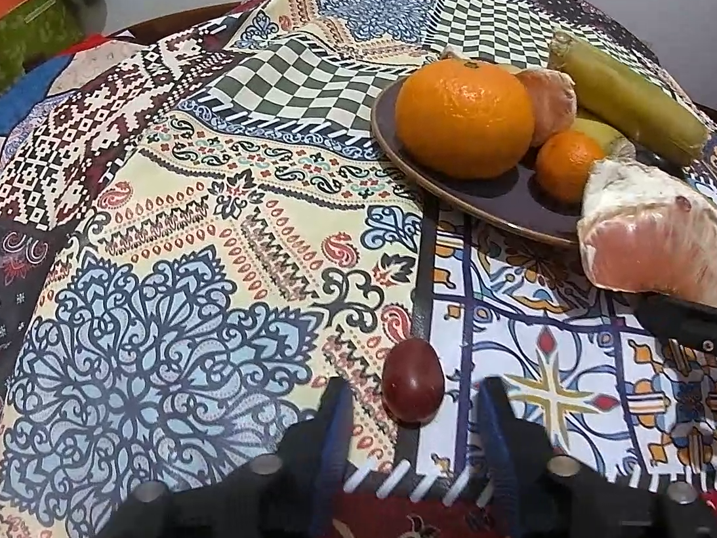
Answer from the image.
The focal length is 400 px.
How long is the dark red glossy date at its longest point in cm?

2.9 centimeters.

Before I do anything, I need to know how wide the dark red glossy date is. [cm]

1.9 centimeters.

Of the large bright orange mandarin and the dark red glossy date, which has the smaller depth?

The dark red glossy date.

